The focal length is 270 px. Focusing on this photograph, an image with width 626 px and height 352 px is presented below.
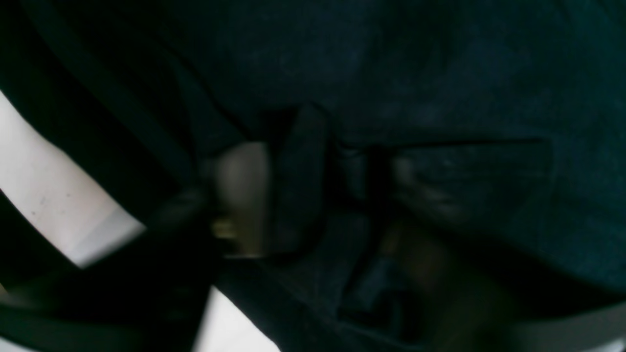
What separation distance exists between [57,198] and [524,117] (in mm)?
282

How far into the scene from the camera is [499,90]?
12.5cm

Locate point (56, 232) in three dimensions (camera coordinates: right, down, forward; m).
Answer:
(-0.176, 0.039, 0.181)

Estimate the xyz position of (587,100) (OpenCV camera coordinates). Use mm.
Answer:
(137, -38, 132)

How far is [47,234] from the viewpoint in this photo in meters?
0.181

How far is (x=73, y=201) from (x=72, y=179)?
0.050ft

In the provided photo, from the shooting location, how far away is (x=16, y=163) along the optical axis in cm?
18.2

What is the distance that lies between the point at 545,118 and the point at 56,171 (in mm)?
290

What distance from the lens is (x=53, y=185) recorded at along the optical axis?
0.589 ft

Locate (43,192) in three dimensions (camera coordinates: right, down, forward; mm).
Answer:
(-185, 11, 181)

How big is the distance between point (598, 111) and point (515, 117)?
49 mm

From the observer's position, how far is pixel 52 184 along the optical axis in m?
0.180

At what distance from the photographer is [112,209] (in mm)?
173

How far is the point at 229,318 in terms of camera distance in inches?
6.51

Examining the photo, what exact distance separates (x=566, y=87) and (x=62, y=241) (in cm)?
31.3

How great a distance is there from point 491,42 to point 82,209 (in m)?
0.258

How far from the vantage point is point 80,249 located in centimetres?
17.9

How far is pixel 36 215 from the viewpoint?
18.2 cm
